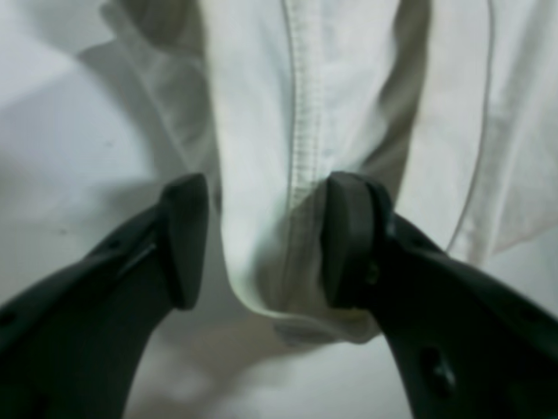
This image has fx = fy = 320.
Seen from the camera, the spot at pixel (x=238, y=361) lies at a depth of 132 mm.
Looking through the camera, the spot at pixel (x=111, y=185) is about 129 mm away.
The estimated depth of the spot at pixel (x=11, y=184) from the camera is 126 mm.
The camera's distance to the spot at pixel (x=21, y=213) comes out to 126 mm.
As the crow flies, the spot at pixel (x=238, y=361) to the spot at pixel (x=406, y=352) is 77 mm.
The depth of the spot at pixel (x=406, y=352) is 80 mm.
